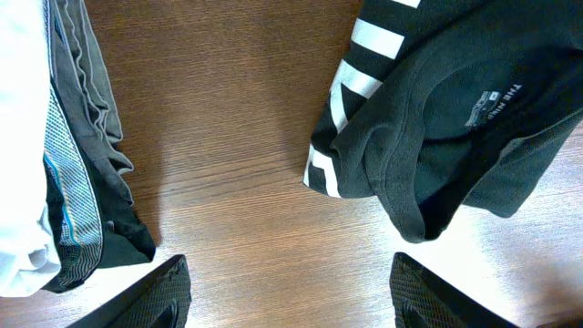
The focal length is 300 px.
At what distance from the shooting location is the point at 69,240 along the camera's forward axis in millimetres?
202

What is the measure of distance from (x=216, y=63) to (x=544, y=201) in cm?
37.6

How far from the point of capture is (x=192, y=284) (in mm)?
318

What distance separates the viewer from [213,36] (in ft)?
0.73

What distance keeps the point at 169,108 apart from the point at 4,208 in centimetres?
12.3

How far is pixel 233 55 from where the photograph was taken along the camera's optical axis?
0.23m

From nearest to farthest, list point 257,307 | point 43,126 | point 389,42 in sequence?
1. point 43,126
2. point 389,42
3. point 257,307

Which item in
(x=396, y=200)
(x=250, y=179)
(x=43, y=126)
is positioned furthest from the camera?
(x=250, y=179)

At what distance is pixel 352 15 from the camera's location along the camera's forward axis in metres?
0.23

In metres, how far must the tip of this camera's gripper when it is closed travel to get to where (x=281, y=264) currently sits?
0.24

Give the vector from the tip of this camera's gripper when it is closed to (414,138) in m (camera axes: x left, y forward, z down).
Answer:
(-0.083, 0.105, -0.051)

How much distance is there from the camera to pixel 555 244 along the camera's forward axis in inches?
14.18

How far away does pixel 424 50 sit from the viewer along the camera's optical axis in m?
0.18

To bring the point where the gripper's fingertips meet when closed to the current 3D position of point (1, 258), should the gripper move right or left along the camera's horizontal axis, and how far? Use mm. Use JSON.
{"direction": "left", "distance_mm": 147}

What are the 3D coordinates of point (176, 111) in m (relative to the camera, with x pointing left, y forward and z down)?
(0.096, 0.242, -0.043)

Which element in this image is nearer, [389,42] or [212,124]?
[389,42]

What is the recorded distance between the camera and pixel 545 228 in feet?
1.14

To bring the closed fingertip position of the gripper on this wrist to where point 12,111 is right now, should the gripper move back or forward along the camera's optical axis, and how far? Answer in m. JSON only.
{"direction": "forward", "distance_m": 0.036}

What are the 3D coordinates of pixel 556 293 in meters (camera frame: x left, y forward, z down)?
(-0.358, 0.400, 0.177)

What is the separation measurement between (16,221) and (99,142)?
0.247 ft

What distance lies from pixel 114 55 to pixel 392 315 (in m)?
0.41

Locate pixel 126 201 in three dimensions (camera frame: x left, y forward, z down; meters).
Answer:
(0.134, 0.235, 0.030)

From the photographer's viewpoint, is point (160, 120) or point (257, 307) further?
point (257, 307)

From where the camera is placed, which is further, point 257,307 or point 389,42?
point 257,307

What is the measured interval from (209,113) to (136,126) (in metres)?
0.06

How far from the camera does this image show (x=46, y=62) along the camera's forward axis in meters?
0.14

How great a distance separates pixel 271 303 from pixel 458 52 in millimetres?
311
